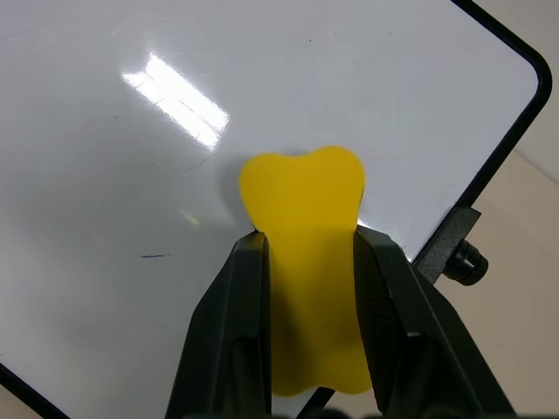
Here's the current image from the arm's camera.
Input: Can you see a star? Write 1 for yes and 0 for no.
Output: 0
Input: So how far away from us is the surface at (380, 17) in this picture? Report lengths in inches. Digits only.
Output: 4.6
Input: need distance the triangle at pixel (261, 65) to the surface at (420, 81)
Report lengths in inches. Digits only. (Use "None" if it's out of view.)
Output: None
Input: At which pixel can you see the eraser, and how far away, in inches? (Use "None" if it's out of view.)
Output: (307, 217), 3.8 inches
Input: Checking: how far is the surface at (387, 210) from my camera right now? Report lengths in inches. Digits only.
Output: 4.4
